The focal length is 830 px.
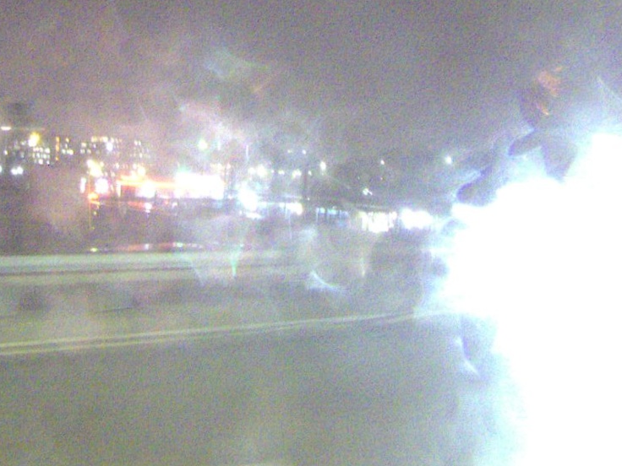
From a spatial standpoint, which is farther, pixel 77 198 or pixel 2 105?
pixel 2 105

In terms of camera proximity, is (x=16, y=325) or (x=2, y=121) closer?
(x=16, y=325)

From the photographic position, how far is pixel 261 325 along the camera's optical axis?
29.0ft

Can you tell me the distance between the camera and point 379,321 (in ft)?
31.4

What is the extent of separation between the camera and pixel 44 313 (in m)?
8.06

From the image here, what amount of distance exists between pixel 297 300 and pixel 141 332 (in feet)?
8.07

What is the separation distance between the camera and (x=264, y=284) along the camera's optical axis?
10.6 meters

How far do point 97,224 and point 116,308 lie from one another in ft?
10.7

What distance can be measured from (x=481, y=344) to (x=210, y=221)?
5.69 metres

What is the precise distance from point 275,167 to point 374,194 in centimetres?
2226

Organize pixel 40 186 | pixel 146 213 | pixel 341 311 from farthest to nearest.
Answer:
1. pixel 146 213
2. pixel 40 186
3. pixel 341 311

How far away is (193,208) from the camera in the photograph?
12.7m

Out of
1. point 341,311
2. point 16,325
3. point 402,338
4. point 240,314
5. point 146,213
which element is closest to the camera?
point 16,325

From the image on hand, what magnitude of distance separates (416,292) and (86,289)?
14.1 feet

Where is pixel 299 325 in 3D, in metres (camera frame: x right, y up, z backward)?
(-0.13, -0.94, -8.99)

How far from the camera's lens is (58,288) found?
892cm

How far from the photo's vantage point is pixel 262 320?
9.00m

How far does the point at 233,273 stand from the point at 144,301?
2.31m

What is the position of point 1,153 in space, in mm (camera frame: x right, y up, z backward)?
(-8074, 1982, -20800)

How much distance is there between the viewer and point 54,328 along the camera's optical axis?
767 centimetres

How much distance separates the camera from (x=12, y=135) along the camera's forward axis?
68.5 feet

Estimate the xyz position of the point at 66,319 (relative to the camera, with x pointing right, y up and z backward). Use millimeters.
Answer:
(-2391, -832, -7984)
